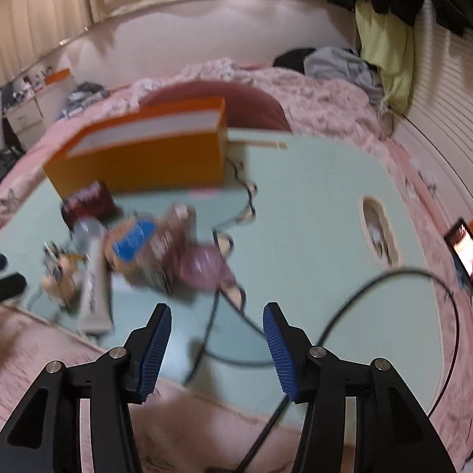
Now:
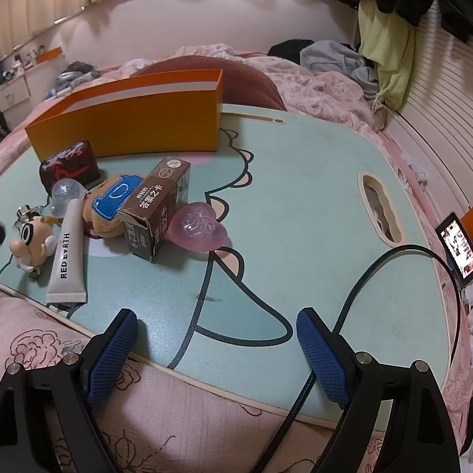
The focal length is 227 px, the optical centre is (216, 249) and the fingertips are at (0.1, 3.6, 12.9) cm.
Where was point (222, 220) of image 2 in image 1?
[227, 257]
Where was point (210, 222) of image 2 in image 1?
[215, 263]
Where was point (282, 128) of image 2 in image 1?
[285, 153]
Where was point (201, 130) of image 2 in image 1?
[207, 167]
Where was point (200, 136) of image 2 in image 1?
[206, 173]
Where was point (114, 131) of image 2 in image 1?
[126, 170]
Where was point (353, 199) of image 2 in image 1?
[352, 224]
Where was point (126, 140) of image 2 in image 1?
[138, 178]
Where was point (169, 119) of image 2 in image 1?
[176, 160]
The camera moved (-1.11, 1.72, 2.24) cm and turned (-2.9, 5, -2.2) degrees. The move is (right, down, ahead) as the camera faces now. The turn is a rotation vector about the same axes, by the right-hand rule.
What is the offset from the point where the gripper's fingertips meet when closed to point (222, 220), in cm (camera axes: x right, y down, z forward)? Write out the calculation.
In image 1: (227, 257)
Lens distortion: small
Without the rotation = (227, 257) rotated by (2.9, -5, 2.2) degrees = (207, 246)
Shift in y = 246 − 220 = 26 px
Pixels from centre = 246 − 249 = -3 px
Depth = (focal length × move down − pixels from centre × move ahead) / shift = (227 × 1.72 − (-3) × 2.24) / 26 = (390.44 − (-6.72)) / 26 = 397.16 / 26 = 15.3 cm
Right of the camera = (x − centre x) × depth / focal length = (222 − 216) × 15.3 / 227 = 0.4 cm
Down from the camera = (y − centre y) × depth / focal length = (220 − 249) × 15.3 / 227 = -2.0 cm
Offset = (right, down, depth) − fingertips = (0.4, -2.0, 15.3) − (0.1, 3.6, 12.9) = (0.3, -5.6, 2.4) cm
Between the fingers? no
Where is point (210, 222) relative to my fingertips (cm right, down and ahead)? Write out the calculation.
In image 1: (215, 263)
Lens distortion: small
Without the rotation = (215, 263) rotated by (2.9, -5, 2.2) degrees = (195, 251)
Shift in y = 251 − 222 = 29 px
Pixels from centre = 251 − 249 = 2 px
Depth = (focal length × move down − pixels from centre × move ahead) / shift = (227 × 1.72 − 2 × 2.24) / 29 = (390.44 − 4.48) / 29 = 385.96 / 29 = 13.3 cm
Right of the camera = (x − centre x) × depth / focal length = (210 − 216) × 13.3 / 227 = -0.4 cm
Down from the camera = (y − centre y) × depth / focal length = (222 − 249) × 13.3 / 227 = -1.6 cm
Offset = (right, down, depth) − fingertips = (-0.4, -1.6, 13.3) − (0.1, 3.6, 12.9) = (-0.5, -5.2, 0.4) cm
Between the fingers? no
